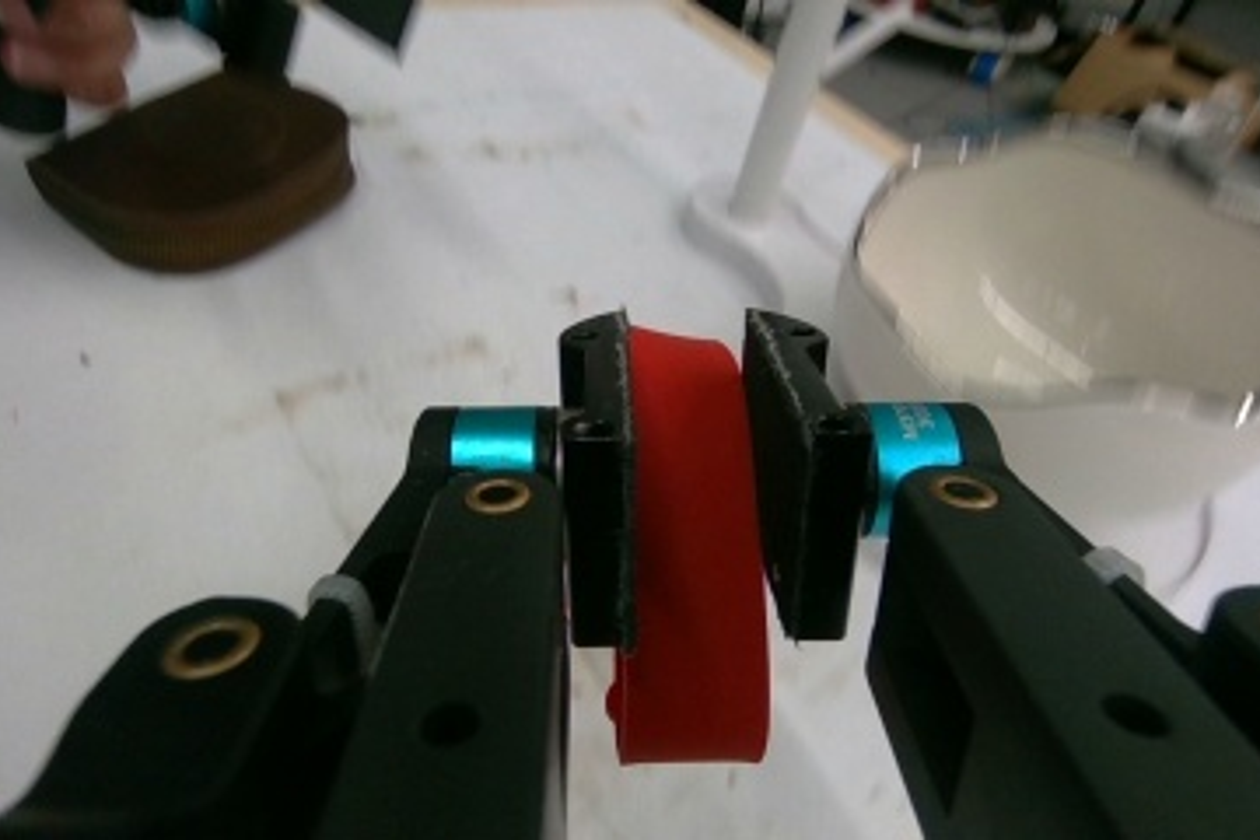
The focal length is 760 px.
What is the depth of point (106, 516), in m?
0.211
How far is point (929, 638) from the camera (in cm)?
7.1
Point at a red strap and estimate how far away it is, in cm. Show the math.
Pixel: (691, 691)
Edges: (689, 341), (689, 761)
Span in pixels = 761 - 341 = 420 px
Actual span ≈ 5.8 cm
Distance = focal length · actual span / span in pixels = 760 · 5.8 / 420 = 10.5 cm
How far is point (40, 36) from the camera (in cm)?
24.8
